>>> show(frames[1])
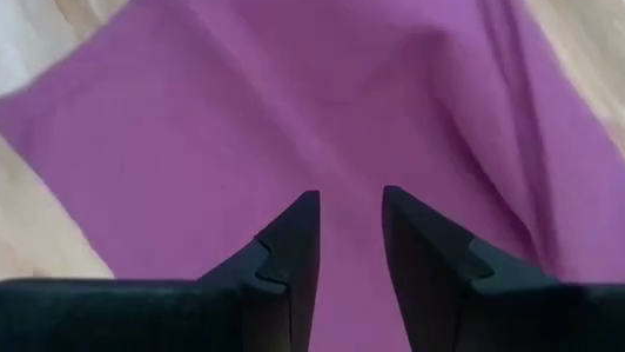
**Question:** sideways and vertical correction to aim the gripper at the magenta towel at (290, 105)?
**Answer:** 24 mm to the left, then 10 mm up

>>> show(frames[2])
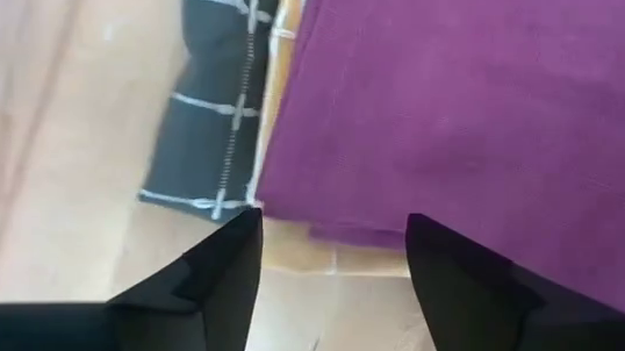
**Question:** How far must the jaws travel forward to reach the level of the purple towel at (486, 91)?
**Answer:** 45 mm

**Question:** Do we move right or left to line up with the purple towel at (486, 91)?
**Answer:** right

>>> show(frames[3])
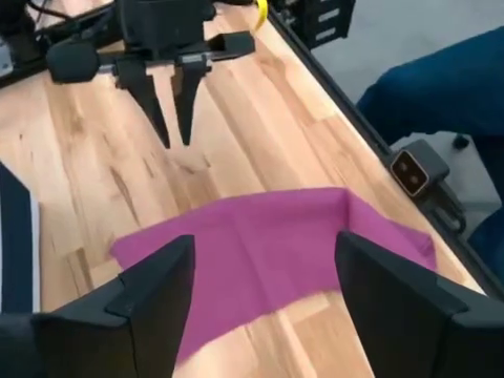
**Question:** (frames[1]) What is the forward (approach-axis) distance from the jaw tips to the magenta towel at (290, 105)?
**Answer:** 83 mm

